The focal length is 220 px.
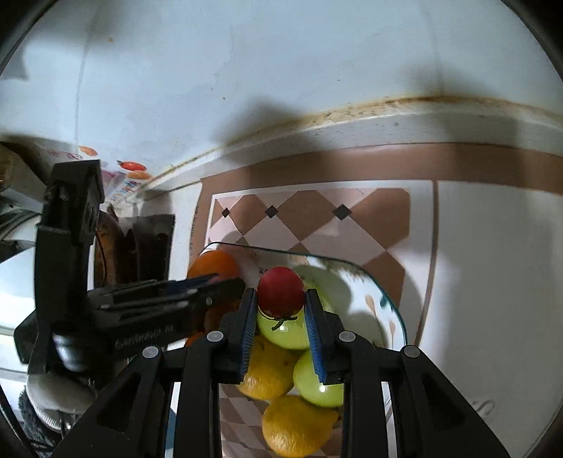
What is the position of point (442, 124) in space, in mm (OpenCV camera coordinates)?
(120, -85, 111)

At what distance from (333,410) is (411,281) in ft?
0.38

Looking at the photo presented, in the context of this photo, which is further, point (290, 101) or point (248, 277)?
point (248, 277)

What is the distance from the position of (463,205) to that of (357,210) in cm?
9.5

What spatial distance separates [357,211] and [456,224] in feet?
0.29

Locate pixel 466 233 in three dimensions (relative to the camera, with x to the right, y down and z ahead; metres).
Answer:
(0.140, -0.005, 0.120)

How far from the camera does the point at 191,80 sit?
4.78 inches

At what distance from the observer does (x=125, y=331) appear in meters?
0.08

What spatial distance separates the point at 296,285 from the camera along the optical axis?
0.377 ft

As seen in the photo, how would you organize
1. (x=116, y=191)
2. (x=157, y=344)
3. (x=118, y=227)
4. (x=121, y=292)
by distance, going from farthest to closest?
(x=116, y=191)
(x=118, y=227)
(x=121, y=292)
(x=157, y=344)

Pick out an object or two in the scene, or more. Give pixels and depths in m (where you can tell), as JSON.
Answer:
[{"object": "green apples", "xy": [287, 329], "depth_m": 0.145}, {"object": "dish", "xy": [387, 294]}]

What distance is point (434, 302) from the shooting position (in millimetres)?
130

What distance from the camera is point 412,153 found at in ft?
0.49

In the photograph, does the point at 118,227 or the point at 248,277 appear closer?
the point at 248,277

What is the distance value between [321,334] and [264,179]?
0.688 ft

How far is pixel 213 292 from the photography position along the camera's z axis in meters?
0.15

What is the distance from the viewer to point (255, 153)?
0.767 feet

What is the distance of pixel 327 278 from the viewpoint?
0.17m
